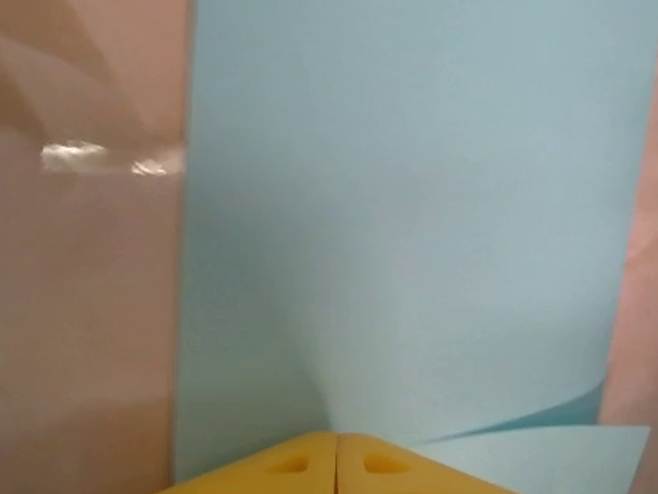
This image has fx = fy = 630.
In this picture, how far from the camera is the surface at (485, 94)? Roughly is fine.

approx. 0.10 m

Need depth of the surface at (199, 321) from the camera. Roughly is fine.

approx. 0.08 m

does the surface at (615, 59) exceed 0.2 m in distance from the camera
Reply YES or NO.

NO

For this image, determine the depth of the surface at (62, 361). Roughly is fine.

approx. 0.07 m

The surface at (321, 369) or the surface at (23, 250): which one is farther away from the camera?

the surface at (321, 369)

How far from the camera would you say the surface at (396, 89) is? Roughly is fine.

approx. 0.09 m

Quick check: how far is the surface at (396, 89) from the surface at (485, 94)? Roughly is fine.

approx. 0.02 m

